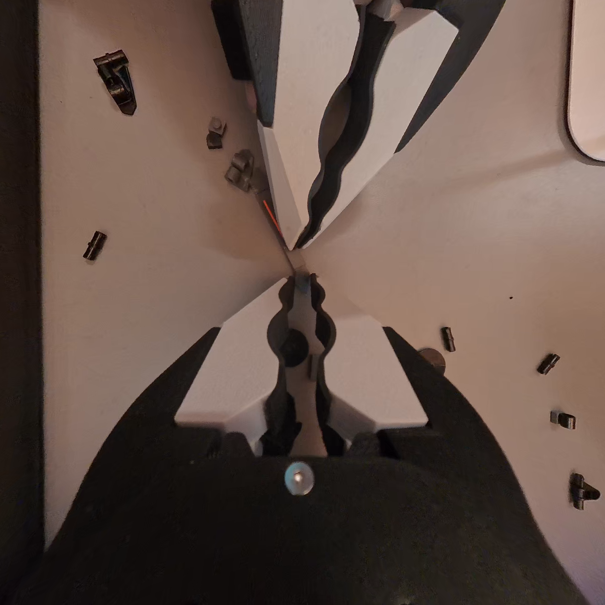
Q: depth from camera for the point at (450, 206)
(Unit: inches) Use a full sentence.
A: The point at (450, 206) appears at a camera distance of 6.6 in.
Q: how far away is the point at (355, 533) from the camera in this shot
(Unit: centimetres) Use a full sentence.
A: The point at (355, 533) has a depth from the camera of 4.3 cm.
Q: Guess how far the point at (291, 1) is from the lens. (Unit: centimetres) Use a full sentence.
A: The distance between the lens and the point at (291, 1) is 6.9 cm.
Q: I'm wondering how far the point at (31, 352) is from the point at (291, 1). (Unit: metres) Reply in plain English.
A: Straight-line distance, the point at (291, 1) to the point at (31, 352): 0.188 m.
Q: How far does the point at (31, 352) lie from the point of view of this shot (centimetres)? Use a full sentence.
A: The estimated depth of the point at (31, 352) from the camera is 13.3 cm.
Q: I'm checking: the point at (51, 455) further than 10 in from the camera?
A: no
